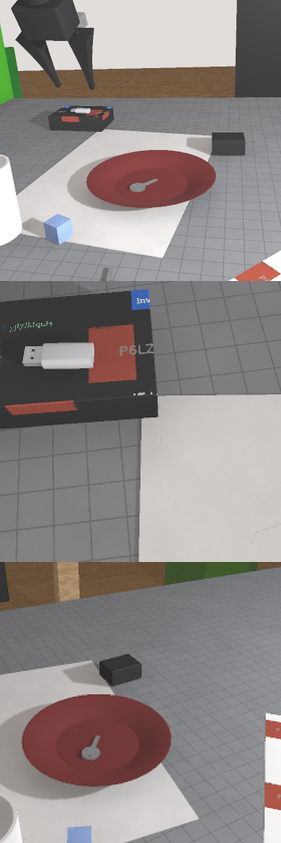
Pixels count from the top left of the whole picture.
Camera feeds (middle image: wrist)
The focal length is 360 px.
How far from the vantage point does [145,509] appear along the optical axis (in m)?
0.221

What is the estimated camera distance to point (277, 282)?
0.286 metres

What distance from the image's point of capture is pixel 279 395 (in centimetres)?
24.6

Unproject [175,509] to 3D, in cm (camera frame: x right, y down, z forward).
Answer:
(2.1, 5.4, 22.0)

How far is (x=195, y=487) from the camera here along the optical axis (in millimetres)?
225

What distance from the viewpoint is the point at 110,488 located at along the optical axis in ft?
0.751

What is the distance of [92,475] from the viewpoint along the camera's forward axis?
9.17 inches

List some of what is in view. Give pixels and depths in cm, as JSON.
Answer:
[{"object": "USB stick", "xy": [60, 355], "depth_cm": 21.9}, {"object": "box", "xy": [62, 391], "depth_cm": 21.9}]

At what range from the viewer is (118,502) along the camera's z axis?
0.225m

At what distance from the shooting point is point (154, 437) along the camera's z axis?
0.786 feet
